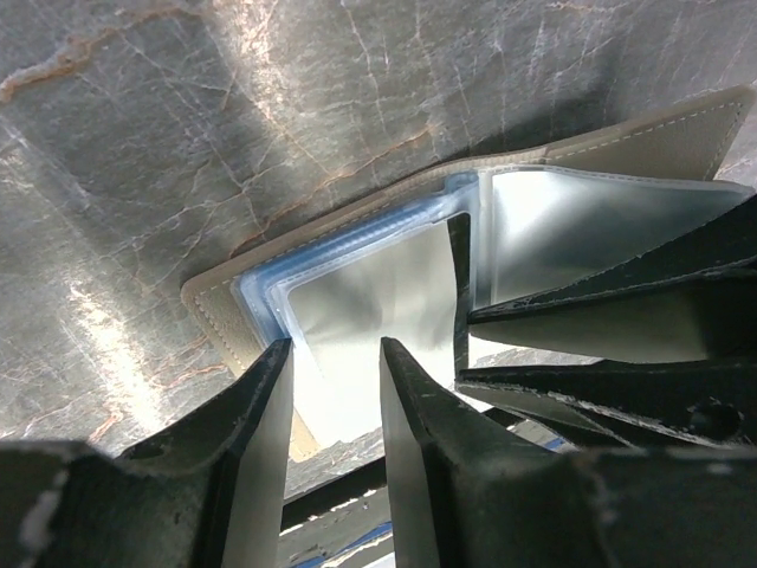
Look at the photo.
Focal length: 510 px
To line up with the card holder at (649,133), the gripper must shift right.
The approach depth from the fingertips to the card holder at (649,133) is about 0.051 metres.
